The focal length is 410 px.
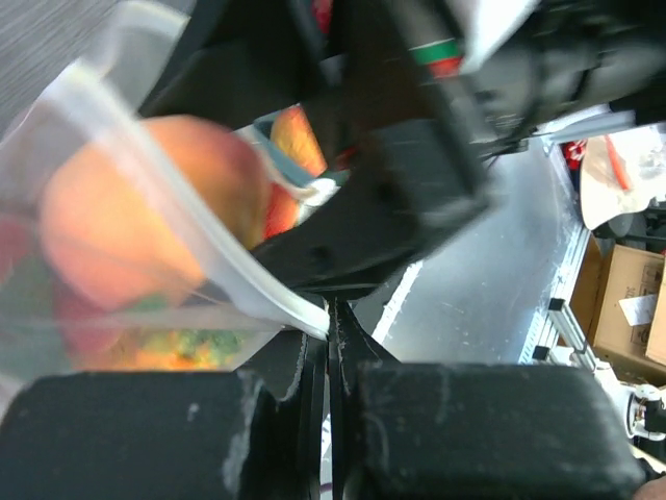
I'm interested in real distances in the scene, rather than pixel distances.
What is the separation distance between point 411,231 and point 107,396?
0.061 metres

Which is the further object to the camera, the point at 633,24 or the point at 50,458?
the point at 633,24

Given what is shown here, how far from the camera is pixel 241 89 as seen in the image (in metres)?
0.162

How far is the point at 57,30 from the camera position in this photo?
0.973ft

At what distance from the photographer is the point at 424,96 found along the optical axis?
0.082 metres

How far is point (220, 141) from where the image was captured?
0.478 ft

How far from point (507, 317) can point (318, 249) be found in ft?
2.293

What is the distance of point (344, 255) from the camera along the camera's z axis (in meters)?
0.101

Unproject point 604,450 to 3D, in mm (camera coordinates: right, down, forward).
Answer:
(20, 15, 30)

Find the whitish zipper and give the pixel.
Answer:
(209, 234)

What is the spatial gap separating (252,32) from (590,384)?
14.3cm

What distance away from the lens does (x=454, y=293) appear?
619 mm

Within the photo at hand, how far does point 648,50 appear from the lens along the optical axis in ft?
0.390

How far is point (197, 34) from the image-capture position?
133 mm

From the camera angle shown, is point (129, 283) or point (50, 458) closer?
point (50, 458)

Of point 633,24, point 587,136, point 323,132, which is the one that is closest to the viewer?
point 633,24

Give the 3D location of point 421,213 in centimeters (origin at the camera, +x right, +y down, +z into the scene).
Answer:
(1.7, -0.7, 7.7)

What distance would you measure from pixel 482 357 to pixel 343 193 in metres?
0.649
